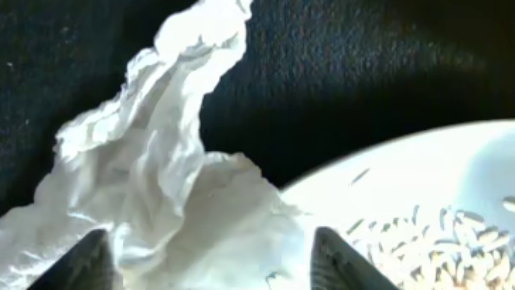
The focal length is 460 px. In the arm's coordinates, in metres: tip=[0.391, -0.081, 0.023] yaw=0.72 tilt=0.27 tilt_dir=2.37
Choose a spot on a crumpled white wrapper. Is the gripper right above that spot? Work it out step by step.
Crumpled white wrapper: pixel (164, 160)
Where the gripper would land: (213, 216)
Error right in the picture ≈ -0.012 m
Error up in the picture ≈ 0.014 m
Picture right, in the arm's axes = (cos(yaw), sin(yaw)) = (cos(0.72), sin(0.72)) = (0.752, 0.659)
Picture up, in the arm's axes = (-sin(yaw), cos(yaw)) = (-0.659, 0.752)
Move = error right × picture right + error up × picture up = -0.012 × (0.752, 0.659) + 0.014 × (-0.659, 0.752) = (-0.018, 0.003) m
Goal = tip + move = (0.391, -0.081) + (-0.018, 0.003) = (0.373, -0.078) m
Length of the move = √((-0.018)² + 0.003²) = 0.018 m
Lined up (within 0.02 m)? 0.018 < 0.02, so yes
